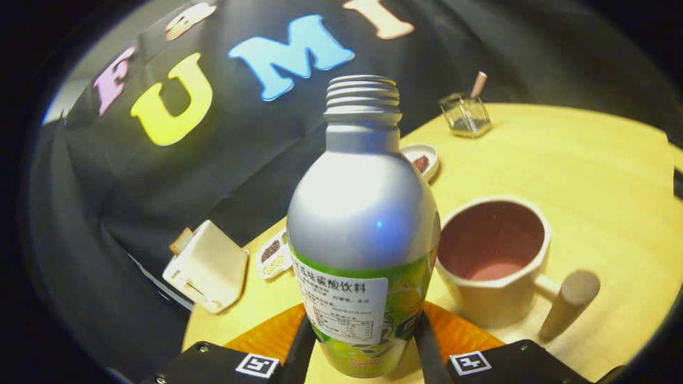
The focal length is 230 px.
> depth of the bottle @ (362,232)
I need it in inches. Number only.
2.8
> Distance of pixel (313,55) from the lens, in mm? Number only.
617
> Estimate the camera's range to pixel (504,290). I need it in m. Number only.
0.091
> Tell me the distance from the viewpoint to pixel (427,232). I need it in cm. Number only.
7.7
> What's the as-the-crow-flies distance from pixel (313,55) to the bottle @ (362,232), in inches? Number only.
30.1
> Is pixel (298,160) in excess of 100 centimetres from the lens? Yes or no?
no
